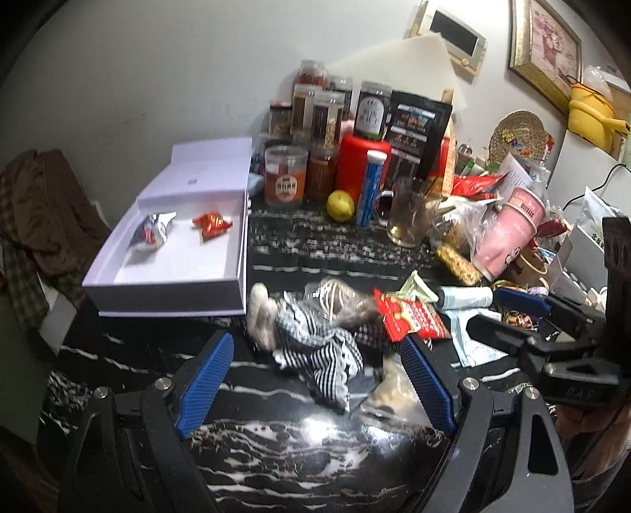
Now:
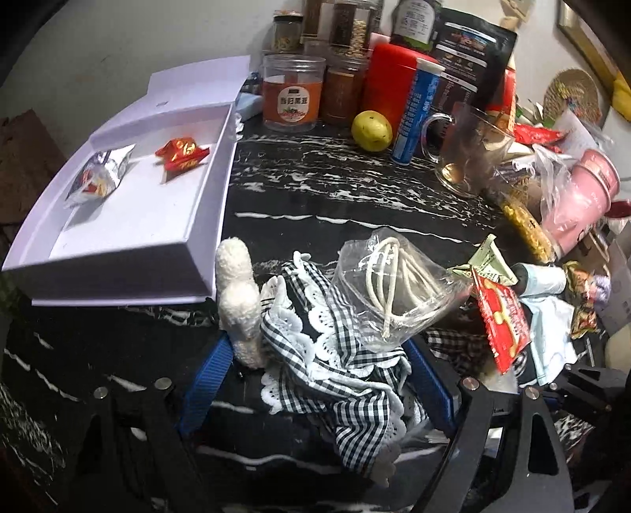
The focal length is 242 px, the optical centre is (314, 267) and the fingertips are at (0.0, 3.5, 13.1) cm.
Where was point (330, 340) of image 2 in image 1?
[304, 325]
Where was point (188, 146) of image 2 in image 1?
[218, 220]
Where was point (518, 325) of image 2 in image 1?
[423, 322]
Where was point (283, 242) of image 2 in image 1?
[282, 284]
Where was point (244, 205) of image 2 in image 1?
[258, 261]
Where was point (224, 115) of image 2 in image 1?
[239, 197]
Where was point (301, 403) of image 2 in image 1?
[295, 359]
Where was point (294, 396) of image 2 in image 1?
[291, 355]
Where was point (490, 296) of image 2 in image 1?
[391, 304]
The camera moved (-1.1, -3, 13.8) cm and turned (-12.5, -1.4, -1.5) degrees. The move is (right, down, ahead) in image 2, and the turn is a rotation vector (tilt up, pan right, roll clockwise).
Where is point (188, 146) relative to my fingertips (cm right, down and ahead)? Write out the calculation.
Match in image 1: (218, 220)
Lens distortion: too large to triangulate
Depth by eye ≈ 20.8 cm
Right of the camera ≈ -13.3 cm
Down from the camera ≈ -12.7 cm
From the fingertips = (right, down, depth) - fingertips = (-13.3, -12.7, 20.8) - (0.0, 3.5, 13.1) = (-13.3, -16.2, 7.7) cm
Would the fingertips close on that exact spot? no
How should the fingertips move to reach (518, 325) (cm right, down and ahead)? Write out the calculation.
Match in image 1: (423, 322)
Lens distortion: too large to triangulate
Depth by eye ≈ 11.8 cm
Right of the camera ≈ 14.0 cm
Down from the camera ≈ 4.0 cm
From the fingertips = (right, down, depth) - fingertips = (14.0, 4.0, 11.8) - (0.0, 3.5, 13.1) = (14.0, 0.5, -1.3) cm
Would the fingertips close on that exact spot? no
